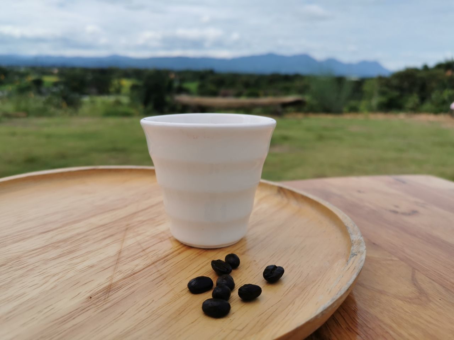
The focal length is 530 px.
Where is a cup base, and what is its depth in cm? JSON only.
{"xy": [208, 246], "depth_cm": 26.9}
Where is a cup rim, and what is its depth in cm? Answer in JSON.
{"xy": [249, 124], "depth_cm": 24.4}
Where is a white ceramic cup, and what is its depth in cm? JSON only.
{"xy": [208, 172], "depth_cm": 25.0}
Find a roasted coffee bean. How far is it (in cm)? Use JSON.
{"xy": [215, 307], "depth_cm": 21.1}
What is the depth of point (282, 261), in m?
0.255
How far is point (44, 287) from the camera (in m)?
0.229
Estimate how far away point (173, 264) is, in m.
0.250
